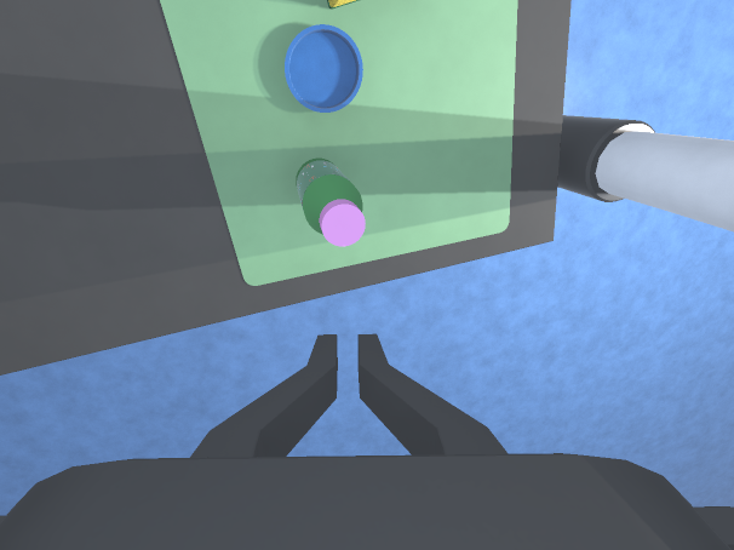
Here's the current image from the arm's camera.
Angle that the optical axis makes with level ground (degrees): 61
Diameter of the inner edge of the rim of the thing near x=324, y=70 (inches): 2.5
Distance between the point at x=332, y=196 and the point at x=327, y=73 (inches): 5.8
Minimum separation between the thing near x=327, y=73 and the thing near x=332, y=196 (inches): 1.7
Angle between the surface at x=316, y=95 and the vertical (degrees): 90
